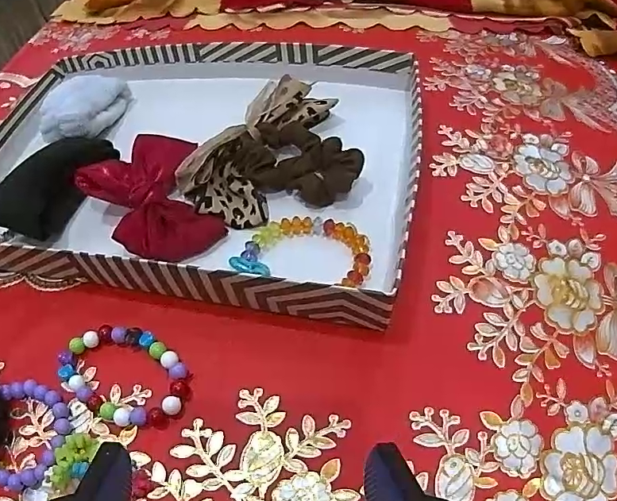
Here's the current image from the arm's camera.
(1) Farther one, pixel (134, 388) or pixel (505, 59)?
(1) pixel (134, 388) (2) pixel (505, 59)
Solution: 2
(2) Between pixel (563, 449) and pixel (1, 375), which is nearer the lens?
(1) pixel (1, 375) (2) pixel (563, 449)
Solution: 2
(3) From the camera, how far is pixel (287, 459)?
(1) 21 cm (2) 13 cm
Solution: 1
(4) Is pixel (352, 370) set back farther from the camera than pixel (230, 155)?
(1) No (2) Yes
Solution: 1
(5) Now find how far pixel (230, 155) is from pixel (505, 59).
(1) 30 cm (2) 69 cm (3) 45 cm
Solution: 1
